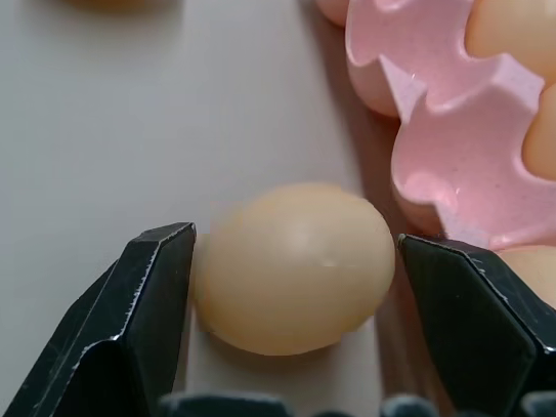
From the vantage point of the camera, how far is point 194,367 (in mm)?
96

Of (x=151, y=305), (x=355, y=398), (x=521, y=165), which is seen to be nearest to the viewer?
(x=151, y=305)

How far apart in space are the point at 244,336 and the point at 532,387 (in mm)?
51

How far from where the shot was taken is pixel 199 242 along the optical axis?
0.358 feet

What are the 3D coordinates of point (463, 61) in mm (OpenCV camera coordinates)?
(65, -51, 143)

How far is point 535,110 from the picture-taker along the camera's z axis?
12.5 centimetres

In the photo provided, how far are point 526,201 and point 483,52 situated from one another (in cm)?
5.6

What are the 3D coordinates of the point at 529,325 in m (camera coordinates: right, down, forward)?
(0.038, 0.018, 0.061)

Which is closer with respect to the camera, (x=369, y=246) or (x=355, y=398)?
(x=369, y=246)

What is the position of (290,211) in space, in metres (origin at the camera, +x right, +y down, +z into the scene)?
(0.003, 0.001, 0.086)

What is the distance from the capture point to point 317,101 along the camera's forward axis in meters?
0.15

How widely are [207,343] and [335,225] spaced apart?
0.146ft

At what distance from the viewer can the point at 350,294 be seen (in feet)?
0.27

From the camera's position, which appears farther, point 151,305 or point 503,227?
point 503,227

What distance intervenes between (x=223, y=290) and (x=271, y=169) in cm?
5.9

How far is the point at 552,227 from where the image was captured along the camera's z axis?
0.370 feet

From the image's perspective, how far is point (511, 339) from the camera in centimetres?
6.2

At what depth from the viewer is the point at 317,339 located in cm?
8.3

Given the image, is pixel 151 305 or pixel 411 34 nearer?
pixel 151 305

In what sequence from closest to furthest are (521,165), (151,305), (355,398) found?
(151,305) < (355,398) < (521,165)

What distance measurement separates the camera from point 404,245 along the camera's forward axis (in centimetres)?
10.3
